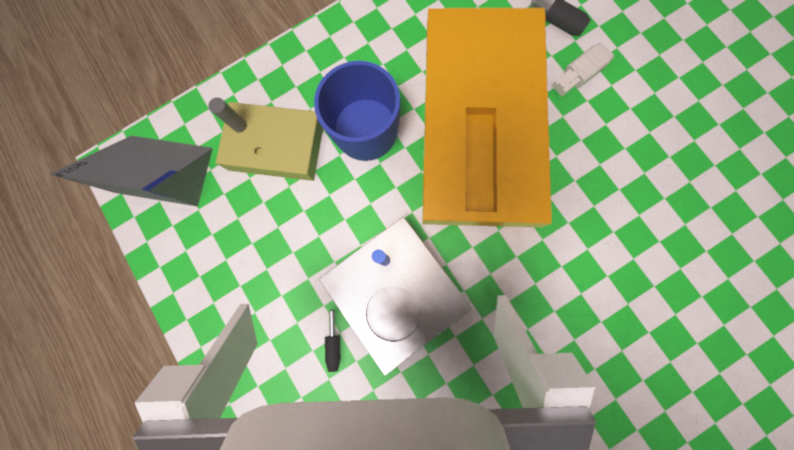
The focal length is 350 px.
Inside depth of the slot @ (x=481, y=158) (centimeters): 1.1 cm
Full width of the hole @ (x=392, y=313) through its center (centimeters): 3.5 cm
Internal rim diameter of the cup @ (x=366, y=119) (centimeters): 5.0 cm
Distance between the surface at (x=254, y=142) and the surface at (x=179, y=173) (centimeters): 5.4 cm
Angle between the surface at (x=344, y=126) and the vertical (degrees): 90°
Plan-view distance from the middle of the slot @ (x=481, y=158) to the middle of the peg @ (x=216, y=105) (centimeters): 17.6 cm
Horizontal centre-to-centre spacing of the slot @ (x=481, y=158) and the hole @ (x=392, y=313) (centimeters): 12.1 cm
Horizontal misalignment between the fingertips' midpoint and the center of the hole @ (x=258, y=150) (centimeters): 14.3 cm
